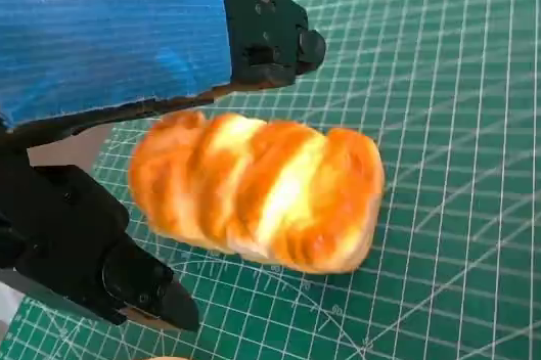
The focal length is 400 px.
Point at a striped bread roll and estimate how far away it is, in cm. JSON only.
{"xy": [283, 193], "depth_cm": 14.7}
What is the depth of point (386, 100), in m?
0.197
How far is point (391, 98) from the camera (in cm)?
19.6
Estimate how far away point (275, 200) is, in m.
0.147
